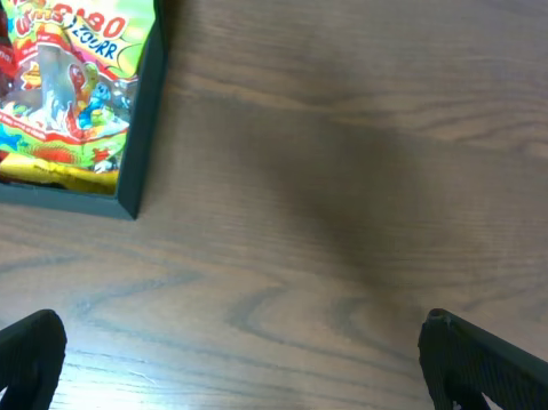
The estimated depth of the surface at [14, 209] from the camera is 32 cm.
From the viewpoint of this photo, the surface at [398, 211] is 39 cm away.
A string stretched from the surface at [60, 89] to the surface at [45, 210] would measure 12 cm.
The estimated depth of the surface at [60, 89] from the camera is 27 cm.
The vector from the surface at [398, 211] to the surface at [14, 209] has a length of 37 cm.
